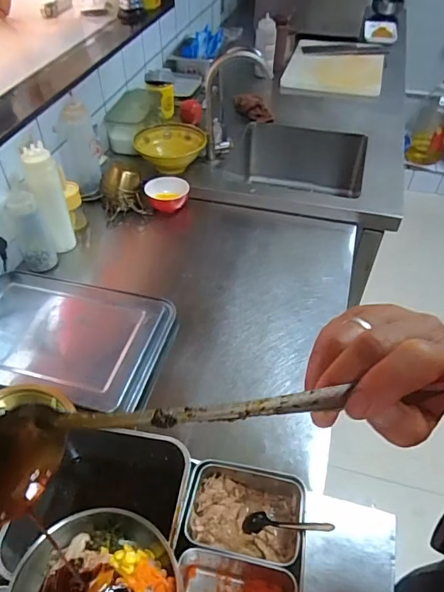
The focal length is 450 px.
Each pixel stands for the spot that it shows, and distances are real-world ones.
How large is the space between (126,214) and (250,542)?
80.4 cm

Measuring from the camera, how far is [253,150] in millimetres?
1427

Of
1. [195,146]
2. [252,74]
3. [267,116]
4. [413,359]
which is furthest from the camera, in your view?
[252,74]

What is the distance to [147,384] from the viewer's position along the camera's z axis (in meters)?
0.750

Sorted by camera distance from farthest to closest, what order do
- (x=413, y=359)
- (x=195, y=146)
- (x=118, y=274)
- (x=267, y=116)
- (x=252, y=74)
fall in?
(x=252, y=74), (x=267, y=116), (x=195, y=146), (x=118, y=274), (x=413, y=359)

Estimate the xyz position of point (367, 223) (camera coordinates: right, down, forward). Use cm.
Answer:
(33.9, -16.5, 108.9)

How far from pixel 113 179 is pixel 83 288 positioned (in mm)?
335

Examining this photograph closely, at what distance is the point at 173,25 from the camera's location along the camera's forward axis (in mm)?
1609

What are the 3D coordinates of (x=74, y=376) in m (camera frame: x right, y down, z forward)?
(-0.247, 0.135, 0.728)

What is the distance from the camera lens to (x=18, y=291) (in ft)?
2.837

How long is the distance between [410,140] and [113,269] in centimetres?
200.9

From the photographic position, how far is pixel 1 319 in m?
0.816

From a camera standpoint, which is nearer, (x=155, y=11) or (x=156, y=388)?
(x=156, y=388)

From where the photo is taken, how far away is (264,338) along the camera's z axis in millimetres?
843

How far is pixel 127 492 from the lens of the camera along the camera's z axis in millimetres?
575

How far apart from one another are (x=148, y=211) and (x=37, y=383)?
54.8 centimetres

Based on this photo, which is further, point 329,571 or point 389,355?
point 329,571

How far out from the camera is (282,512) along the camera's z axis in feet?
1.833

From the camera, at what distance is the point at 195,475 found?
557 mm

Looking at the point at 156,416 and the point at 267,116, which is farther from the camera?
the point at 267,116

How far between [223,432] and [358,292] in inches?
24.80

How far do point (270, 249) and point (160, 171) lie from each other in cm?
37.6

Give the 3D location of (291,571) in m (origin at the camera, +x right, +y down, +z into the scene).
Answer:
(0.077, 0.309, 0.479)
